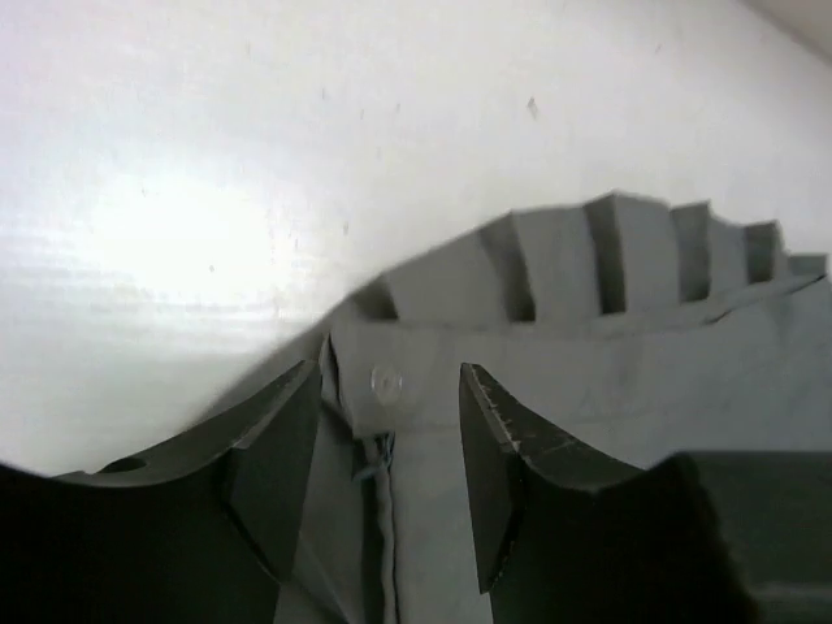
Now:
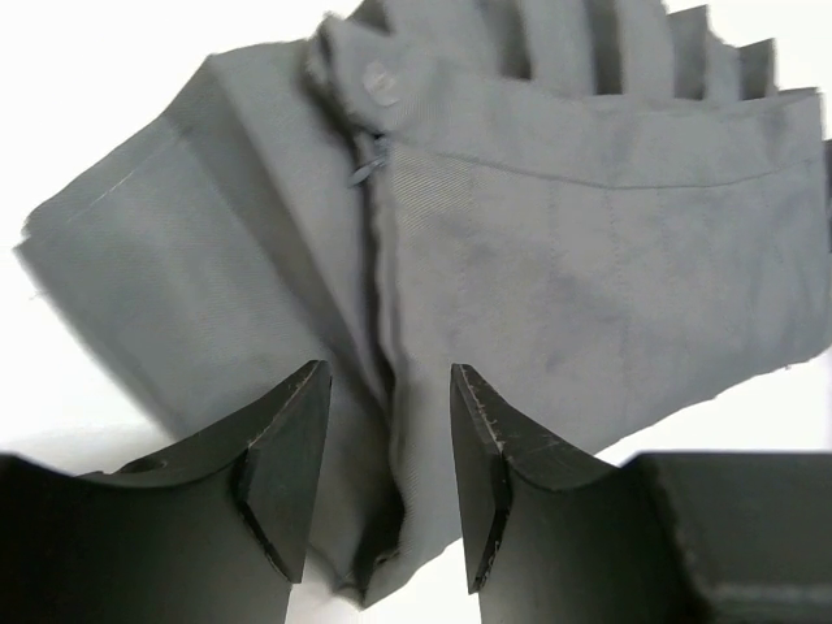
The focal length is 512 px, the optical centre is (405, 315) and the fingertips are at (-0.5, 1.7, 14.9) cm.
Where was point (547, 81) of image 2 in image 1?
[551, 318]
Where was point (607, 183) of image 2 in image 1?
[613, 414]
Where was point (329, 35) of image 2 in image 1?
[336, 348]
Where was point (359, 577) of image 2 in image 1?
out of view
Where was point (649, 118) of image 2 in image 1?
[654, 334]
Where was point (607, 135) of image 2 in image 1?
[613, 360]
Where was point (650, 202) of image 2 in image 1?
[657, 423]
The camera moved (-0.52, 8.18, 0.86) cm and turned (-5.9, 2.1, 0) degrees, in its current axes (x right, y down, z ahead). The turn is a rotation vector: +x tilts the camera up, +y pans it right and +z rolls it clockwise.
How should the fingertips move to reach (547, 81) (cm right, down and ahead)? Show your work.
In image 1: (551, 318)
Lens distortion: small
Corrected for the turn = (551, 318) rotated by (5.9, -2.1, 0) degrees = (532, 265)
Shift in y = 265 - 81 = 184 px
Pixels from centre = 265 - 315 = -50 px
Depth = (focal length · move down - pixels from centre · move ahead) / shift = (512 · 8.18 - (-50) · 0.86) / 184 = (4188.16 - (-43)) / 184 = 4231.16 / 184 = 23.0 cm
Right of the camera = (x - centre x) · depth / focal length = (547 - 405) · 23.0 / 512 = 6.4 cm
Down from the camera = (y - centre y) · depth / focal length = (81 - 315) · 23.0 / 512 = -10.5 cm
Offset = (right, down, depth) - fingertips = (6.4, -10.5, 23.0) - (-0.5, 1.7, 14.9) = (6.9, -12.2, 8.1) cm
Between the fingers? no
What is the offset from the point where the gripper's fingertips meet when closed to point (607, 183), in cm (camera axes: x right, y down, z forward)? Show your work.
In image 1: (613, 414)
Lens distortion: small
Corrected for the turn = (613, 414) rotated by (5.9, -2.1, 0) degrees = (589, 359)
Shift in y = 359 - 183 = 176 px
Pixels from centre = 359 - 315 = 44 px
Depth = (focal length · move down - pixels from centre · move ahead) / shift = (512 · 8.18 - 44 · 0.86) / 176 = (4188.16 - 37.84) / 176 = 4150.32 / 176 = 23.6 cm
Right of the camera = (x - centre x) · depth / focal length = (607 - 405) · 23.6 / 512 = 9.3 cm
Down from the camera = (y - centre y) · depth / focal length = (183 - 315) · 23.6 / 512 = -6.1 cm
Offset = (right, down, depth) - fingertips = (9.3, -6.1, 23.6) - (-0.5, 1.7, 14.9) = (9.8, -7.8, 8.7) cm
Between the fingers? no
